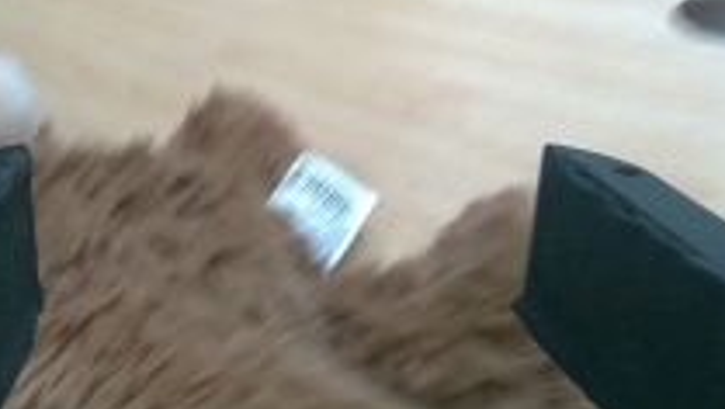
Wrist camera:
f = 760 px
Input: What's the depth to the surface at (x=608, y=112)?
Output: 35.7 cm
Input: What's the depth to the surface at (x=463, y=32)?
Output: 41.5 cm
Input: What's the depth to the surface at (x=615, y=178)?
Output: 9.4 cm
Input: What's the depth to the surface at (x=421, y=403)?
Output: 22.1 cm
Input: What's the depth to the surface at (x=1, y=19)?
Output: 49.1 cm
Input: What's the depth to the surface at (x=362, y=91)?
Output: 38.5 cm
